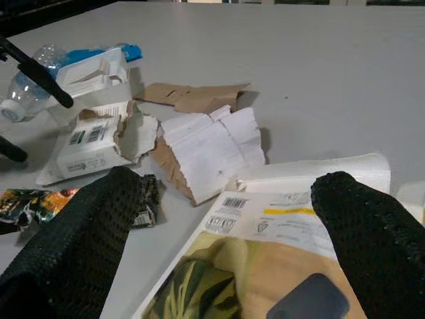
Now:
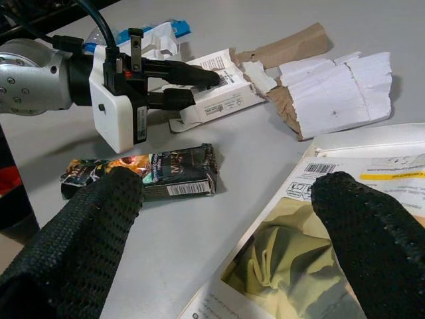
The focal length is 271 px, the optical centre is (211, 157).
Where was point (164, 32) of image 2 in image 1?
[114, 58]
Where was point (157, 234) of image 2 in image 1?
hidden
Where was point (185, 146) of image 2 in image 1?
hidden
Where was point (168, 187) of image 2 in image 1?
hidden
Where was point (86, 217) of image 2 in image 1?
on the gripper
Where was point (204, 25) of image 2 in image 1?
[154, 51]
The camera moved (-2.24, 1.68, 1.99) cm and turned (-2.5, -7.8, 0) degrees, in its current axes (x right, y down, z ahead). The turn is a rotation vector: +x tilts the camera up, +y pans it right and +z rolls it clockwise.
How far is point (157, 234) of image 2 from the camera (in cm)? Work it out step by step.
Same point in image 1: hidden, so can't triangulate
Depth by eye ≈ 19.0 cm
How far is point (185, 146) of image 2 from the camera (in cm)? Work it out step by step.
Same point in image 1: hidden, so can't triangulate
Depth by eye ≈ 25.1 cm
